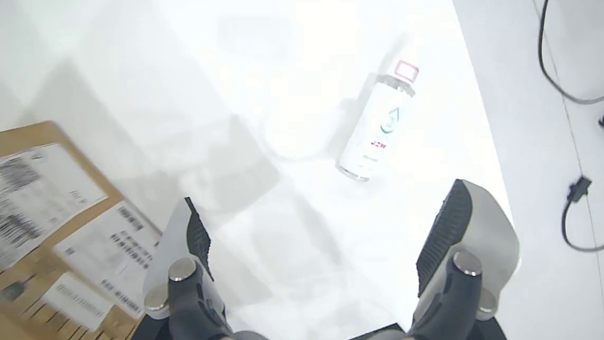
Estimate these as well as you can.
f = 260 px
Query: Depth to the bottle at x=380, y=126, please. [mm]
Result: Roughly 230mm
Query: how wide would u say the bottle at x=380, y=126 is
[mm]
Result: Roughly 39mm
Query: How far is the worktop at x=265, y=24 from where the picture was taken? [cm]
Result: Roughly 23.1cm
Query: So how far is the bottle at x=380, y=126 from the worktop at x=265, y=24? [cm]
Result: Roughly 14.0cm
